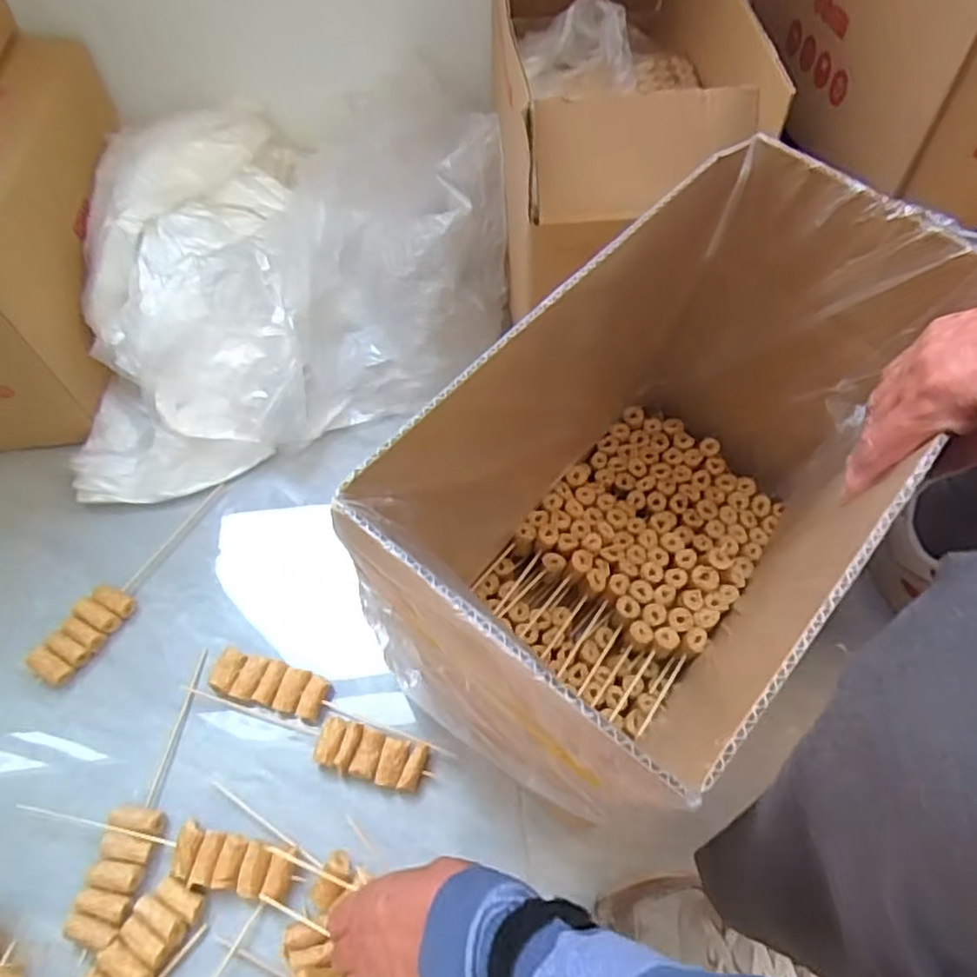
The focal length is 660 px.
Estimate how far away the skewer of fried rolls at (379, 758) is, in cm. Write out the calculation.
Opposite edges: (317, 737), (426, 772)
True size ≈ 9.5 cm
Apparent size = √((426 − 317)² + (772 − 737)²) = 114 px
Distance from the camera = focal length × true size ÷ apparent size = 660 × 9.5 ÷ 114 = 55.0 cm
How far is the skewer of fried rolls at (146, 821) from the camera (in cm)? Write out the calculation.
Opposite edges: (204, 653), (83, 951)
True size ≈ 25.7 cm
Apparent size = √((204 − 83)² + (951 − 653)²) = 322 px
Distance from the camera = focal length × true size ÷ apparent size = 660 × 25.7 ÷ 322 = 52.7 cm
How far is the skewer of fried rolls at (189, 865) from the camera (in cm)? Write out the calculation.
Opposite edges: (17, 805), (300, 881)
True size ≈ 22.2 cm
Apparent size = √((300 − 17)² + (881 − 805)²) = 293 px
Distance from the camera = focal length × true size ÷ apparent size = 660 × 22.2 ÷ 293 = 50.0 cm
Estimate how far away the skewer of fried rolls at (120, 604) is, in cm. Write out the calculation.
Opposite edges: (225, 484), (41, 682)
True size ≈ 25.4 cm
Apparent size = √((225 − 41)² + (682 − 484)²) = 270 px
Distance from the camera = focal length × true size ÷ apparent size = 660 × 25.4 ÷ 270 = 62.1 cm
